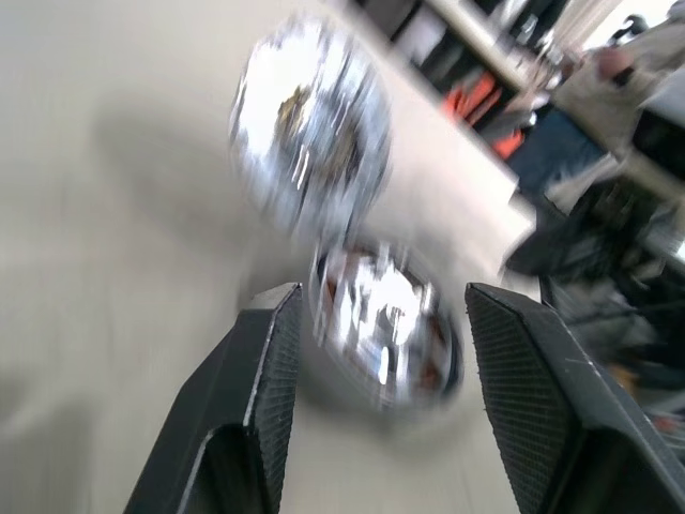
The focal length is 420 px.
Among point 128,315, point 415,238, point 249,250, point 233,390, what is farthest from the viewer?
point 415,238

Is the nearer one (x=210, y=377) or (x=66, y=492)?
(x=210, y=377)

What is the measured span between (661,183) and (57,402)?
0.271 metres

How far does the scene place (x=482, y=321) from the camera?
9.6cm

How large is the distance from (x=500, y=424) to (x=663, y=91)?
7.66 inches

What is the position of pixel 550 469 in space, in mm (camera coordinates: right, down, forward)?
(32, 32, 63)

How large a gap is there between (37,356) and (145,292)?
4.5 cm

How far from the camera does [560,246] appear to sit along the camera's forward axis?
23.2 cm

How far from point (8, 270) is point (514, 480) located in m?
0.163

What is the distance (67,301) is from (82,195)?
0.179 feet

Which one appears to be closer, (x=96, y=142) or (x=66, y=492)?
(x=66, y=492)

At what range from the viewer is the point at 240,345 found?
7.2 cm

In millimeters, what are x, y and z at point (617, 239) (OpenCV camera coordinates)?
(142, -10, 215)

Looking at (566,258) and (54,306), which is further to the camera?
(566,258)

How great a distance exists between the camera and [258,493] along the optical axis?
6.4 centimetres

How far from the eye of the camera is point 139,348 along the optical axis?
15.2 cm

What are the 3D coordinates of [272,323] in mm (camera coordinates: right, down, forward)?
(-13, 12, 77)

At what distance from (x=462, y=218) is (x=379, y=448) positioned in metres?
0.297

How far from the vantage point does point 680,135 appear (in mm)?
185

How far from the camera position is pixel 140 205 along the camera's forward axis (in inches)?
7.65

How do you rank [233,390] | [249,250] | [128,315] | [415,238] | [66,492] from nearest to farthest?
[233,390] → [66,492] → [128,315] → [249,250] → [415,238]

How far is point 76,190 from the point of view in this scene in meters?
0.178

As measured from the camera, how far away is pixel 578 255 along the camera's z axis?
0.738 ft
